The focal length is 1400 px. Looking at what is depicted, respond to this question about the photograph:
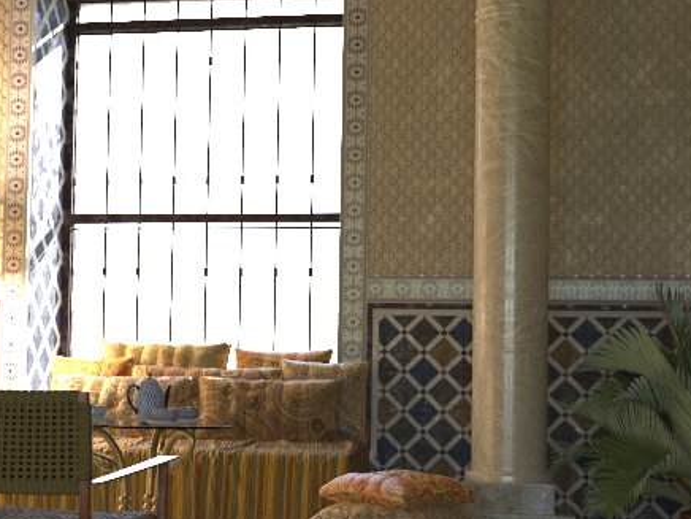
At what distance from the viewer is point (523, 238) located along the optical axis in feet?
35.6

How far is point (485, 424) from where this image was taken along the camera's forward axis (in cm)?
1080

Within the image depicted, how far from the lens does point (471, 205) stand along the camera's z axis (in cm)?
1183

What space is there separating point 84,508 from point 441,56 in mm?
7272

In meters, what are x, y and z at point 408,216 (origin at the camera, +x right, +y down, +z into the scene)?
(0.52, -0.36, 11.91)

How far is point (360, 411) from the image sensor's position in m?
11.3

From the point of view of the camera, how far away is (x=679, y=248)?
456 inches

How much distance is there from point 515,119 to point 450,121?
110cm

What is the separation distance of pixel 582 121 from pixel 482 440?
284cm

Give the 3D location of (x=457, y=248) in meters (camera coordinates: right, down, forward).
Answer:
(0.92, -0.09, 11.82)

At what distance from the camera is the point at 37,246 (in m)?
12.6

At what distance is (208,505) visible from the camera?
10.5 metres

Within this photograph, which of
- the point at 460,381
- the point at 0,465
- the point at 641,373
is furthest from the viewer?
the point at 460,381

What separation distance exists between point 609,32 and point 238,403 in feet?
14.1

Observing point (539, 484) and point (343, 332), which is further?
point (343, 332)

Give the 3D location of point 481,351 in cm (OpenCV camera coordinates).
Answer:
(103, 71, 1089)

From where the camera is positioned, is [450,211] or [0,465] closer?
[0,465]

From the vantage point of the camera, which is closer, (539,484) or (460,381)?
(539,484)

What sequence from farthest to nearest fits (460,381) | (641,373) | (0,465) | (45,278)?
(45,278) → (460,381) → (641,373) → (0,465)

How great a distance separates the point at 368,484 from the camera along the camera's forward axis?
31.0ft

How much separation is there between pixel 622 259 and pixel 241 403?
10.9 feet

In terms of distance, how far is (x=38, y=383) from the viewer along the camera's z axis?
12.6m

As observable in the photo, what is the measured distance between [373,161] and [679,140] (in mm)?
2485
